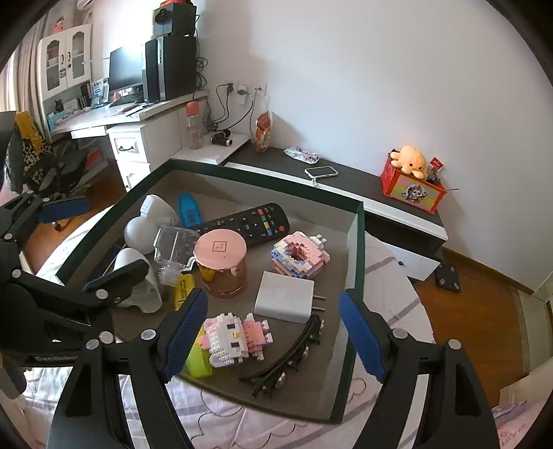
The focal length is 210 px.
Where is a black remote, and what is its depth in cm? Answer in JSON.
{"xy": [263, 223], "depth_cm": 25.0}
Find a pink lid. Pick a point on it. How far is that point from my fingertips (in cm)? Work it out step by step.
Where the fingertips would meet: pixel (274, 295), depth ≈ 12.9 cm
Pink lid: pixel (221, 248), depth ≈ 17.6 cm
Ahead = object depth - fingertip depth = 17.6 - 12.9 = 4.7 cm
Right of the fingertips ≈ -4.4 cm
Down from the fingertips ≈ -2.6 cm
Distance = √(ahead² + right² + down²) = √(4.7² + (-4.4)² + (-2.6)²) = 6.9 cm
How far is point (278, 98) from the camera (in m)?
0.96
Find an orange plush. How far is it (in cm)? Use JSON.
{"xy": [410, 159], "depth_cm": 78.5}
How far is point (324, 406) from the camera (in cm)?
11.9
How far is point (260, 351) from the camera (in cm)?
15.4
